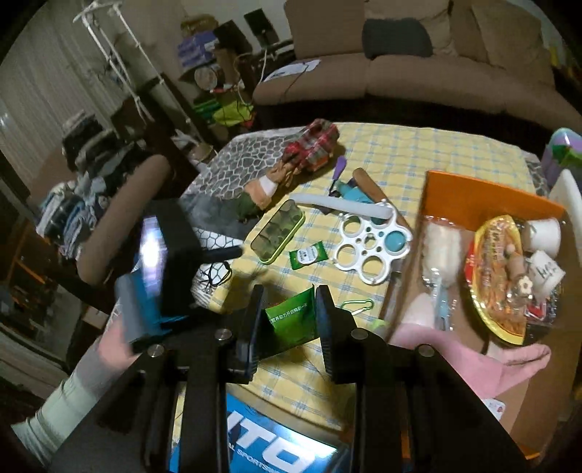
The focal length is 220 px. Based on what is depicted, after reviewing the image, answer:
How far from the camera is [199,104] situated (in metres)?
1.56

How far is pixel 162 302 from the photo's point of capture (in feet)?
0.42

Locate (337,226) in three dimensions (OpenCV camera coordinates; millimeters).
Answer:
(76, -14, 347)

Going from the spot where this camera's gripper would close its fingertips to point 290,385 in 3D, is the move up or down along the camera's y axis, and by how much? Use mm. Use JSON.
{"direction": "down", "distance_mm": 152}

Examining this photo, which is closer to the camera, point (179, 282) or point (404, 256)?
point (179, 282)

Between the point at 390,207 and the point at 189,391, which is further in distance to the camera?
the point at 390,207

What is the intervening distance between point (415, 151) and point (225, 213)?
419 mm

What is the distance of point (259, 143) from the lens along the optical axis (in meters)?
0.61

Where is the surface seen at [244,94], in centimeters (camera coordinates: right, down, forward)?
(-27.5, -87.1, 118.3)

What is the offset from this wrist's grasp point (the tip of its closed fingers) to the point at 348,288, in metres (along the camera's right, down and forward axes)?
(0.078, 0.035, 0.157)

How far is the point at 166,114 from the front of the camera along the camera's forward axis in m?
1.33

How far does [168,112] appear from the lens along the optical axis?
1339mm

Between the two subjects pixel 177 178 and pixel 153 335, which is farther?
pixel 177 178

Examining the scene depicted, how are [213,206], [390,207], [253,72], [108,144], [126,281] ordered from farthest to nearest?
1. [253,72]
2. [108,144]
3. [213,206]
4. [390,207]
5. [126,281]

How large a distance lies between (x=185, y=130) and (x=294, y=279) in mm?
1505

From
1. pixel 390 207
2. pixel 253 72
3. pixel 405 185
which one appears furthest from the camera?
pixel 253 72

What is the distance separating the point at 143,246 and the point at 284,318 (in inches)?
5.31

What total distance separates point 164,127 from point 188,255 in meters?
1.67

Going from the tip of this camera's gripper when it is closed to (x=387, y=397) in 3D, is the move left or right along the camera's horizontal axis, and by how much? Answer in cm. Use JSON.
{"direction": "right", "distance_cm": 2.6}

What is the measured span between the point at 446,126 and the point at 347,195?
771mm

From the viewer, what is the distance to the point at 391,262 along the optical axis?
265 mm

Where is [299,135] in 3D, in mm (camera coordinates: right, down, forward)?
(22, -194, 411)

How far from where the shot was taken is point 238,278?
0.36m

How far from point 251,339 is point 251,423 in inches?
7.51

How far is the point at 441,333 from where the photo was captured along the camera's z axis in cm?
16.9

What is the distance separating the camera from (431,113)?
0.69 metres

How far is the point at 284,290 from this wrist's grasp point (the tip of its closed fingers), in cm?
19.6
